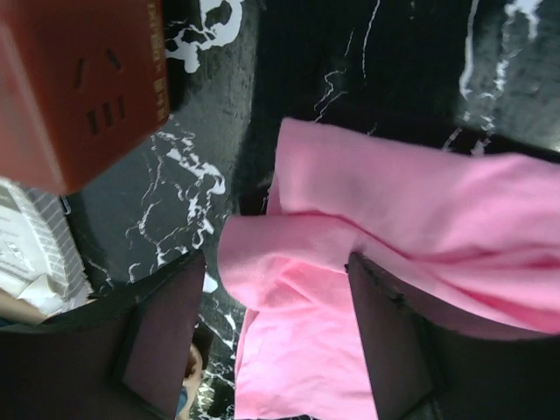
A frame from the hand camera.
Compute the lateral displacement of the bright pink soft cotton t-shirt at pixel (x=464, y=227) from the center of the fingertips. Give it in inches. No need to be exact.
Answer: Right by 3 inches.
